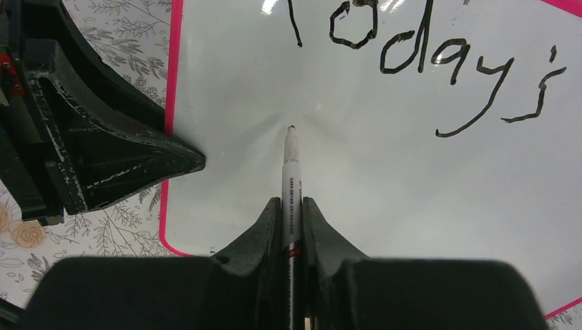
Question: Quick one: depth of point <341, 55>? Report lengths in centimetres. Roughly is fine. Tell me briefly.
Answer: Around 17 cm.

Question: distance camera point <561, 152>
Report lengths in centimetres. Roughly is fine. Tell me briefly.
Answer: It's 19 cm away.

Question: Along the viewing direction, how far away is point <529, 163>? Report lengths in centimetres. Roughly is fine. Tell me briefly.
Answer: I'd estimate 20 cm.

